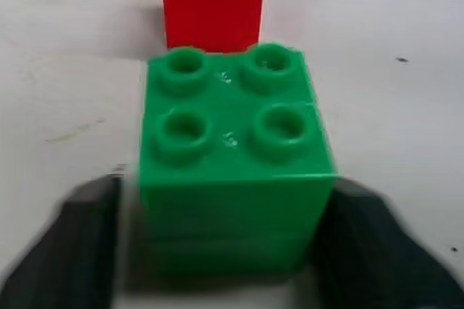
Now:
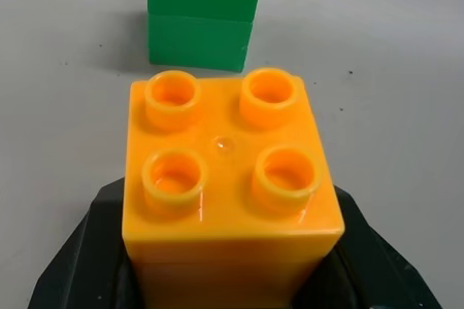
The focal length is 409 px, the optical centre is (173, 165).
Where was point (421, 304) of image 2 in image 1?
on the gripper
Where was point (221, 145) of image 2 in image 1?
moved
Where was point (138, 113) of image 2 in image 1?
moved
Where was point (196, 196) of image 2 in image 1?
moved
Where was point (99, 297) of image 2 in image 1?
on the gripper
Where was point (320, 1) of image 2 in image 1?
[410, 90]
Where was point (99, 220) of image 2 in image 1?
on the gripper
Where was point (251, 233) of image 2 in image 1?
moved
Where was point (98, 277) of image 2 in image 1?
on the gripper
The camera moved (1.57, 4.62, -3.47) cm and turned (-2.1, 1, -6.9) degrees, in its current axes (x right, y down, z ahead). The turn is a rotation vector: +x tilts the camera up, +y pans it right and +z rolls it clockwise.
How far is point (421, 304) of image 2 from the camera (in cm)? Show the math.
In image 1: it moves with the camera, so can't triangulate
Depth by eye ≈ 5.9 cm
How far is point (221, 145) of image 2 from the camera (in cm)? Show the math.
In image 1: it moved, so can't triangulate
Depth by eye ≈ 7.1 cm
